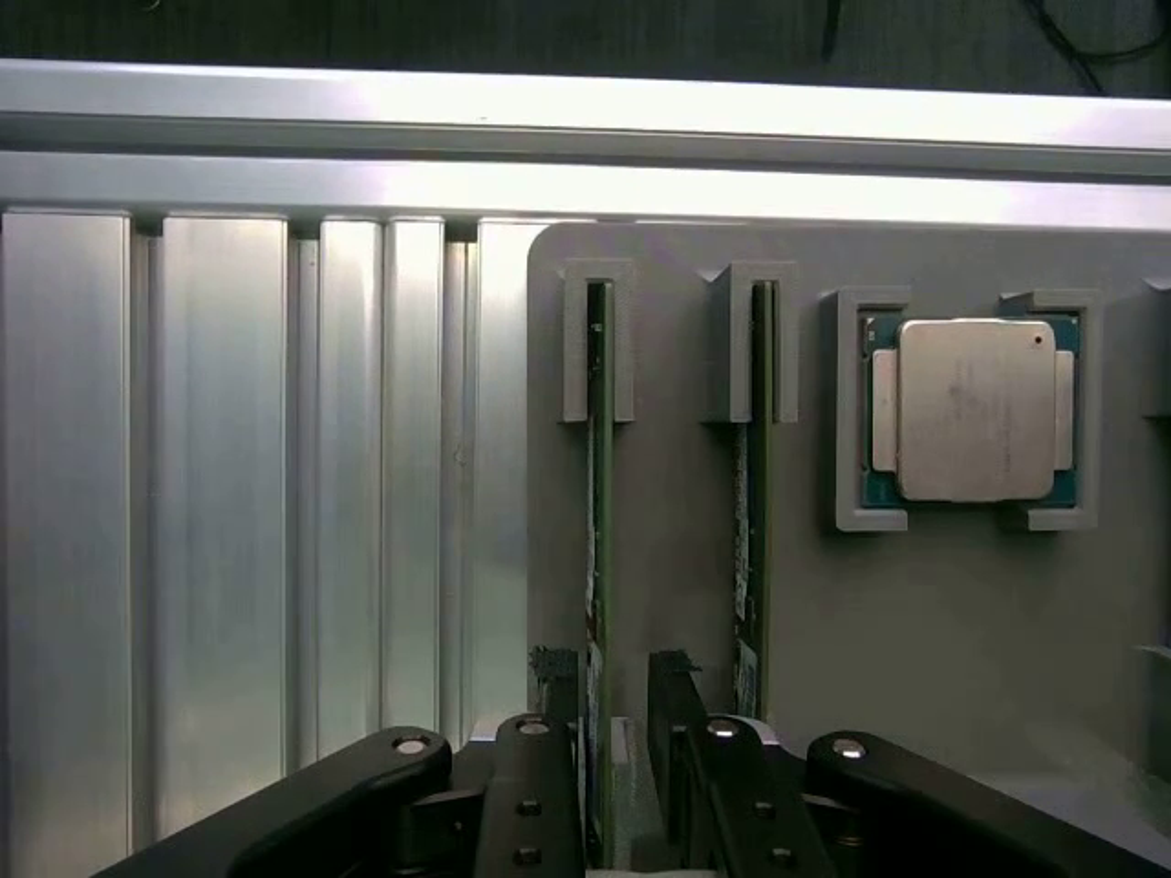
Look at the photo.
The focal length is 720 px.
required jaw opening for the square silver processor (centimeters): 3.9
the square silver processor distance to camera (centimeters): 16.7
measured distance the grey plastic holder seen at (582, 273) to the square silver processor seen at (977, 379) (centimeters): 9.5
